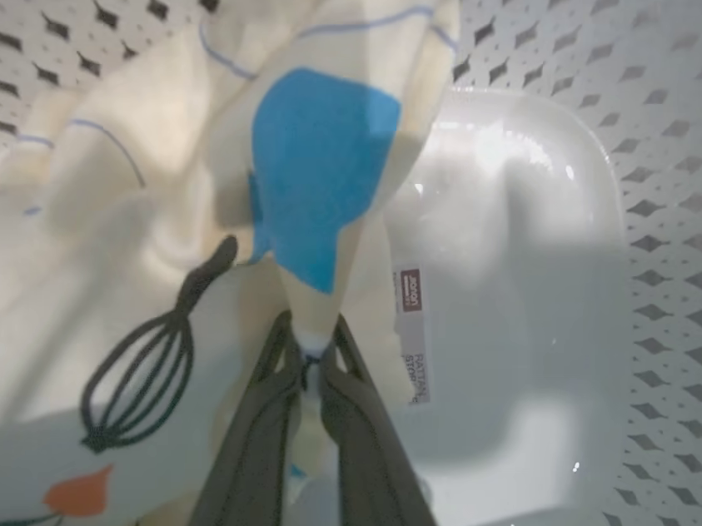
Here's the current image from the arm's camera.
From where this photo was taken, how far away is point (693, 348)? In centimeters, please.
Roughly 21.4 centimeters.
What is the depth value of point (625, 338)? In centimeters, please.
Roughly 20.5 centimeters.
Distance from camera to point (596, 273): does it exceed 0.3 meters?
No.
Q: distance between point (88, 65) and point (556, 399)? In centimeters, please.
Roughly 23.7 centimeters.
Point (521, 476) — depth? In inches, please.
Roughly 8.1 inches.
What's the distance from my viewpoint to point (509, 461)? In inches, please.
Roughly 8.0 inches.
